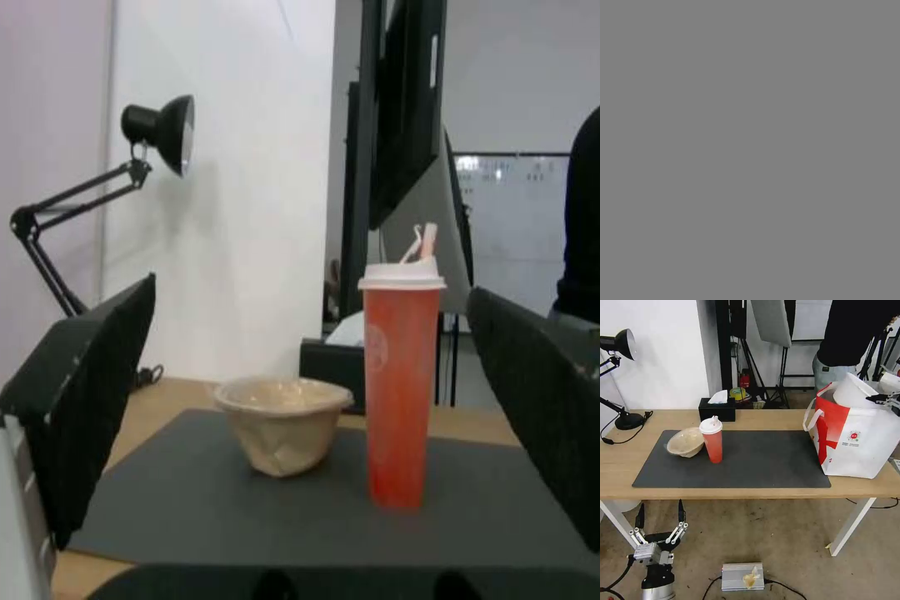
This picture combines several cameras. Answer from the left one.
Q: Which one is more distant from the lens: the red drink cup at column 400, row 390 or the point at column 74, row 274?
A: The point at column 74, row 274
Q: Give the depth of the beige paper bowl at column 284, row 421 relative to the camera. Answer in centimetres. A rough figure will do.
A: 44 centimetres
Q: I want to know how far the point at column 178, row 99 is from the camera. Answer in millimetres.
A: 785 millimetres
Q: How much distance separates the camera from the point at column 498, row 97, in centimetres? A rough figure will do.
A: 310 centimetres
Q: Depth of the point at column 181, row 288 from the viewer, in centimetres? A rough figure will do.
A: 96 centimetres
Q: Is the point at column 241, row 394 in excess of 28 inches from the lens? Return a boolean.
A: False
